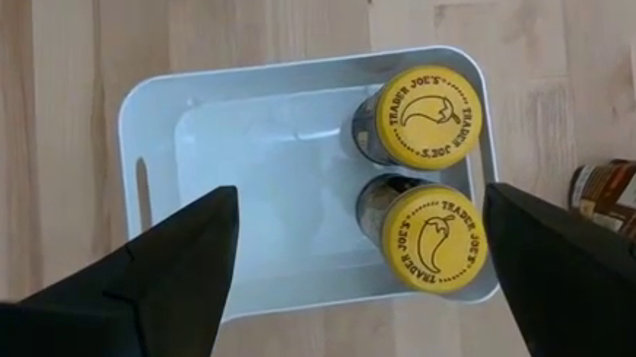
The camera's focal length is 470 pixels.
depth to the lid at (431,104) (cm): 22
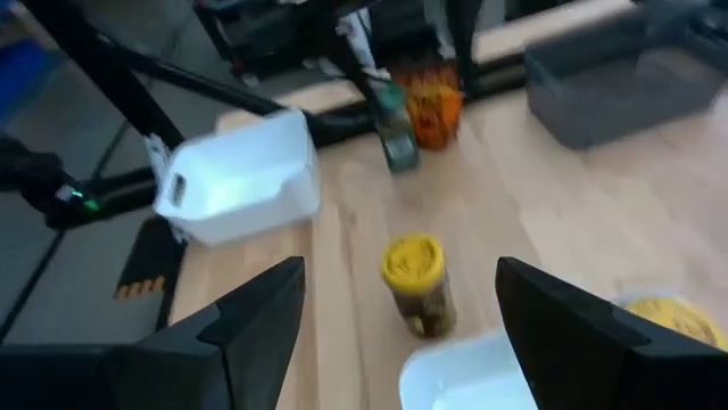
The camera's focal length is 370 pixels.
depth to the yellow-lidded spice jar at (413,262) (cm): 27
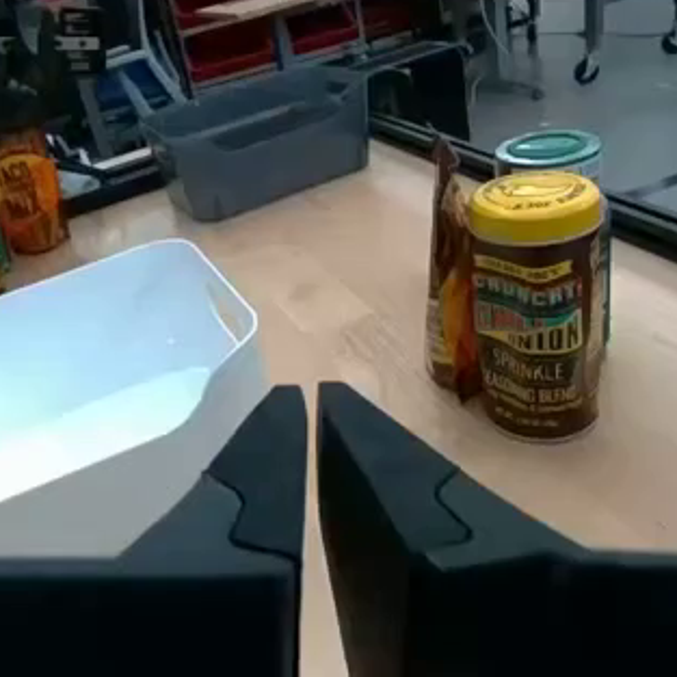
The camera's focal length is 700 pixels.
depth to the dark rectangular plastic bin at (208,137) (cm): 61
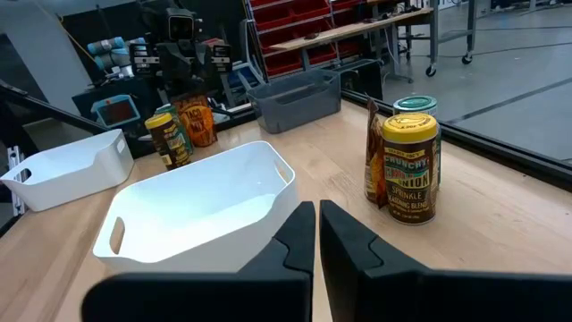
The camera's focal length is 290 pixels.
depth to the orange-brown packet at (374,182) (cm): 33
